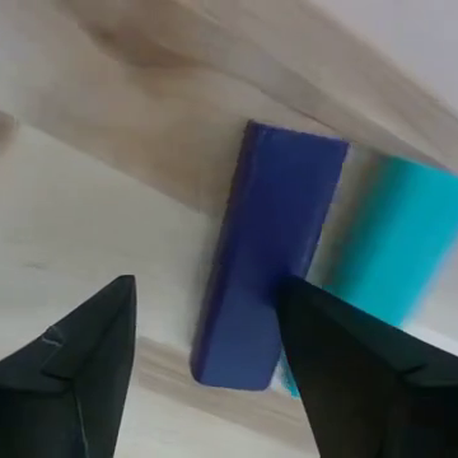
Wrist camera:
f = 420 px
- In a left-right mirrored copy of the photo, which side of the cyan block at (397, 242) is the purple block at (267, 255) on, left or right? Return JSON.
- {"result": "right"}
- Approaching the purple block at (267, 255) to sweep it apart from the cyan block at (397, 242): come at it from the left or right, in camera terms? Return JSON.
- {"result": "right"}
